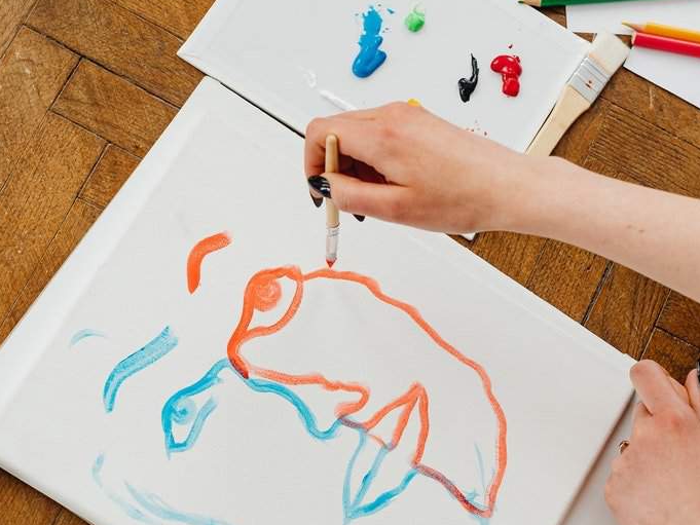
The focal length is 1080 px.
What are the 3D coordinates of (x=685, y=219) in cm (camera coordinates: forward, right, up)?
(72, 22, 3)

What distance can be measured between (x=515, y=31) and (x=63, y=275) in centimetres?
44

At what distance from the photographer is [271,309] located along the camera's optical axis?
87 cm

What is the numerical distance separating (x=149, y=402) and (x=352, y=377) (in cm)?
16

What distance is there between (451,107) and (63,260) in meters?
0.35

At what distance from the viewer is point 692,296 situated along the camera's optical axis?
0.73 meters

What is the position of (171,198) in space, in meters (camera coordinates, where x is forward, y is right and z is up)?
(0.89, -0.15, 0.05)

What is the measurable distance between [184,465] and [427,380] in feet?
0.67

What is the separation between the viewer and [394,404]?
34.1 inches

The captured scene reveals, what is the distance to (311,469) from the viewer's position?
2.77 ft

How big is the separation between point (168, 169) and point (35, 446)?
0.25 m

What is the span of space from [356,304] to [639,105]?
1.04ft

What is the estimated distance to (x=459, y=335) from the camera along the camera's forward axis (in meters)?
0.89

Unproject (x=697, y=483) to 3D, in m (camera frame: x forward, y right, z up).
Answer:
(0.82, 0.27, -0.17)

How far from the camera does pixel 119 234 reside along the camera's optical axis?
88 centimetres

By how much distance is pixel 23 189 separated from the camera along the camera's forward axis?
91cm

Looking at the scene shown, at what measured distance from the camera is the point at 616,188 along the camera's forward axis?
0.73 m

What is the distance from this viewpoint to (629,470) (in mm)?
846
